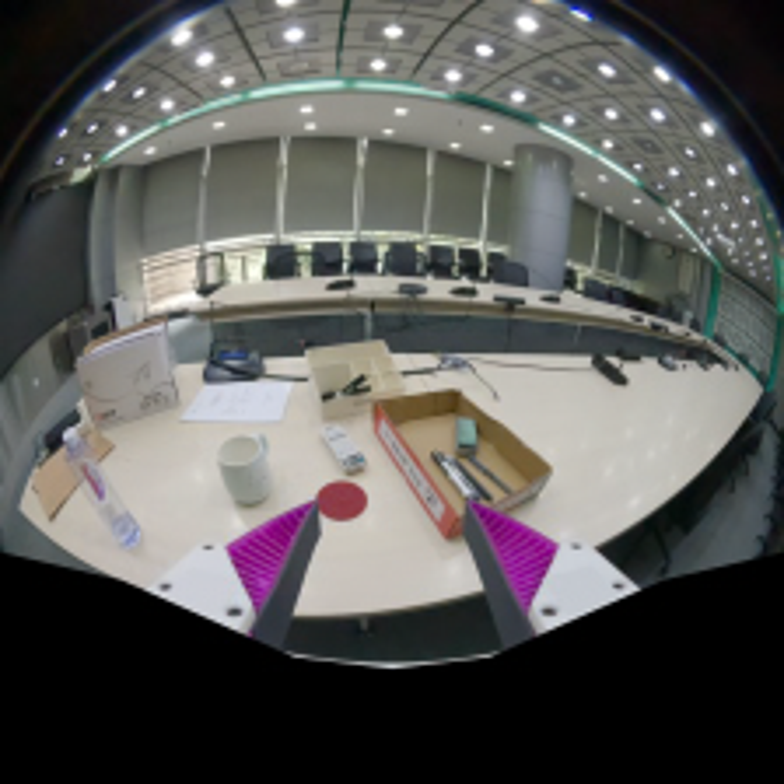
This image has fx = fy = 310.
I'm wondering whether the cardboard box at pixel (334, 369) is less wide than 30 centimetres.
yes
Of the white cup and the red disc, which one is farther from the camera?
Farther: the red disc
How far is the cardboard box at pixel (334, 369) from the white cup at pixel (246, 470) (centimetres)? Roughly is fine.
They're about 40 centimetres apart.
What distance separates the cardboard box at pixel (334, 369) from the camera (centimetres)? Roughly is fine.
Roughly 78 centimetres from the viewpoint.
